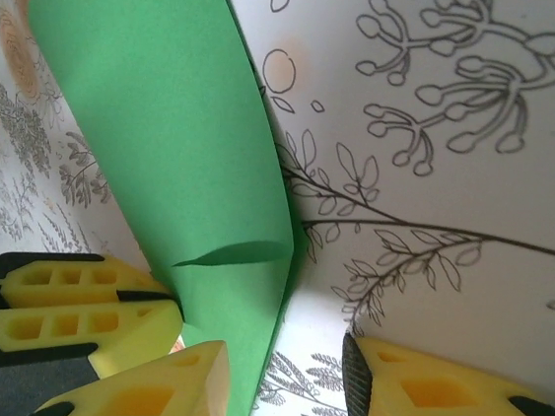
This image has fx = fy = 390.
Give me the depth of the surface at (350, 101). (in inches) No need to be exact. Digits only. 3
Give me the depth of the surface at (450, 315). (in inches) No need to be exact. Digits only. 3
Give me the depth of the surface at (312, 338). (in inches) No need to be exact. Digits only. 4
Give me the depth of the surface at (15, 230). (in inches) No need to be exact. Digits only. 15
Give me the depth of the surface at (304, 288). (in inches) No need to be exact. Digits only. 4
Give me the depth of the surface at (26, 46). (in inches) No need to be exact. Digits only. 7
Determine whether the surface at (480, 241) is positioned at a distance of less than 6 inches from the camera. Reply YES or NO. YES.
